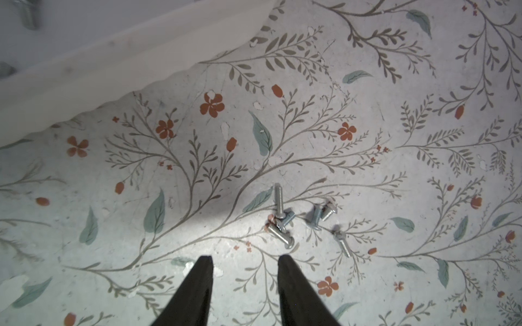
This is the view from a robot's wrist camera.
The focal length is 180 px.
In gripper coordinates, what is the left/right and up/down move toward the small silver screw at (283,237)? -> 2.5 centimetres to the right, then 2.1 centimetres down
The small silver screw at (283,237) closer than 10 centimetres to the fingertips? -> yes
